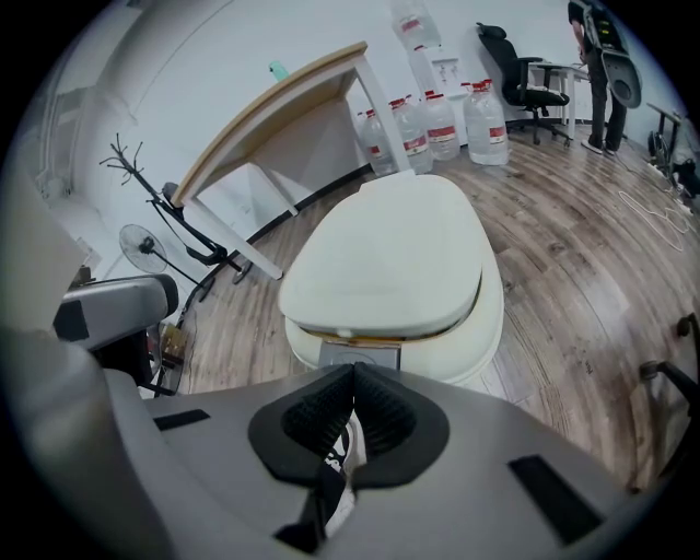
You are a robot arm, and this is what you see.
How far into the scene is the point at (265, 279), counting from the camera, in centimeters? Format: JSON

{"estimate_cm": 124.0}

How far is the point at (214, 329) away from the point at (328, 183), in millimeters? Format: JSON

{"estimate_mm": 1816}

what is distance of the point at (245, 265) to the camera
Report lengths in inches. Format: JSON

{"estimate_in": 62.9}

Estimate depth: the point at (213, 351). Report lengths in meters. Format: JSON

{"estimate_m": 1.050}

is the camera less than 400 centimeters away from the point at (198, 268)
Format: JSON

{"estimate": true}

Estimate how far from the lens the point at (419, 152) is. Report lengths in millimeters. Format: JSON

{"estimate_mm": 962}

